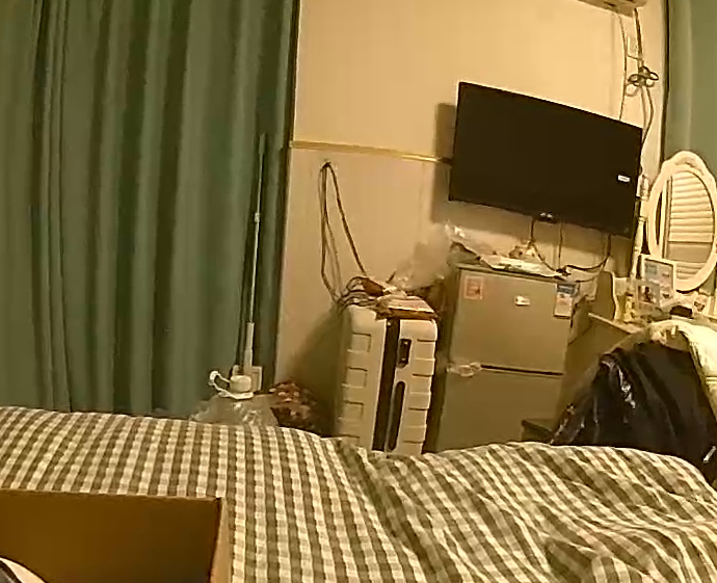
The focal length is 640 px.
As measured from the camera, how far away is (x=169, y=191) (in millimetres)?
2281

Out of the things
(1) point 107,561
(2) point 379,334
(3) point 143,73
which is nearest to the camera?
(1) point 107,561

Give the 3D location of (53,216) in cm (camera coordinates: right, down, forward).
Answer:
(-110.5, -32.3, 219.5)

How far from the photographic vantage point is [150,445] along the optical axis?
0.656m

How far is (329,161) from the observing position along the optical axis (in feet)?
7.566

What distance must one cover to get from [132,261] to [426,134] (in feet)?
3.838

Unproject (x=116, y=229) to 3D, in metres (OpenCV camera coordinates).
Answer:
(-0.879, -0.259, 2.272)

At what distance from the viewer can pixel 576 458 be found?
0.705 meters

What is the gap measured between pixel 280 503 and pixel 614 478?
0.362m

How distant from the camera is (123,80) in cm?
222.4

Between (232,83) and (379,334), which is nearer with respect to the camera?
(379,334)

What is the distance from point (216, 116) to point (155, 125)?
225mm

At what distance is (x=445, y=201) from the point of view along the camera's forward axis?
2.328 m

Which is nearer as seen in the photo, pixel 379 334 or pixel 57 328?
pixel 379 334

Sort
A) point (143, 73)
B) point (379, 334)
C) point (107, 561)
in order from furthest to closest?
1. point (143, 73)
2. point (379, 334)
3. point (107, 561)

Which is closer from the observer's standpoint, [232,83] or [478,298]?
[478,298]

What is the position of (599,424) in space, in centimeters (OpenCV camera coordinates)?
(54.3, 26.7, 134.4)

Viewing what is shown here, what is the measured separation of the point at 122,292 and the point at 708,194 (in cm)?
233.6

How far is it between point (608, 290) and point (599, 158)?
19.73 inches

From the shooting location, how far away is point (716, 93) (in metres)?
2.314

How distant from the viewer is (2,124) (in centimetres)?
189.4

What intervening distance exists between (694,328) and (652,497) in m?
0.856

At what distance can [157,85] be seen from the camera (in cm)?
223.7
